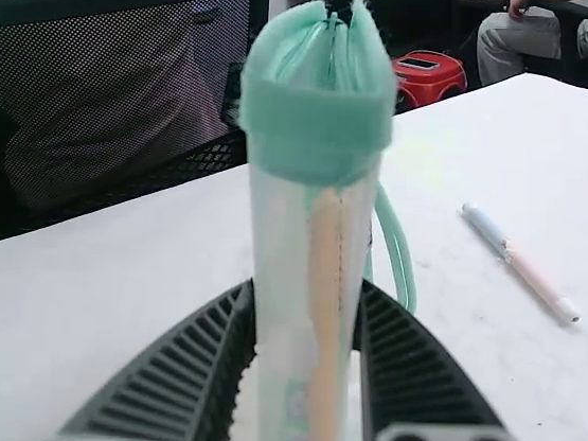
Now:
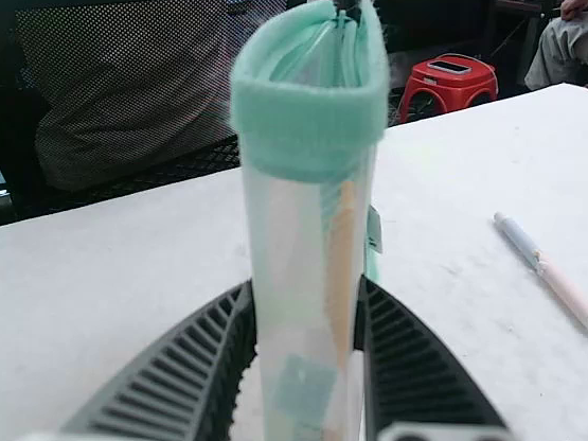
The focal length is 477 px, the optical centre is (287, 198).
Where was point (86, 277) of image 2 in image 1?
[61, 294]
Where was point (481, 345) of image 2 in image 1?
[454, 334]
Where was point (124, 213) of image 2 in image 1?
[98, 228]
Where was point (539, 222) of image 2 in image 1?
[506, 211]
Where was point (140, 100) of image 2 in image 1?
[109, 112]
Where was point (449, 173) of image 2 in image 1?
[419, 168]
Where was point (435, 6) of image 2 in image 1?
[401, 4]
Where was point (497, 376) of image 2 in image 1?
[471, 364]
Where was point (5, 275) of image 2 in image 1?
out of view
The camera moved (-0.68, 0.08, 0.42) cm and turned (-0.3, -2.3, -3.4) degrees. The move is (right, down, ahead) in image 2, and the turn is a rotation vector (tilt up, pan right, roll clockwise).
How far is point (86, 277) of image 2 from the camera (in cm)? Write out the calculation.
Match in image 1: (61, 294)
Lens distortion: small
Corrected for the turn = (61, 294) rotated by (0.3, 2.3, 3.4) degrees = (79, 277)
Disparity in x = 79 - 86 = -7 px, too small to triangulate
Estimated depth: about 40.6 cm
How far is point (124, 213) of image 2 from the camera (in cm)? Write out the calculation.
Match in image 1: (98, 228)
Lens distortion: small
Corrected for the turn = (98, 228) rotated by (0.3, 2.3, 3.4) degrees = (119, 215)
Disparity in x = 119 - 124 = -5 px, too small to triangulate
Estimated depth: about 49.2 cm
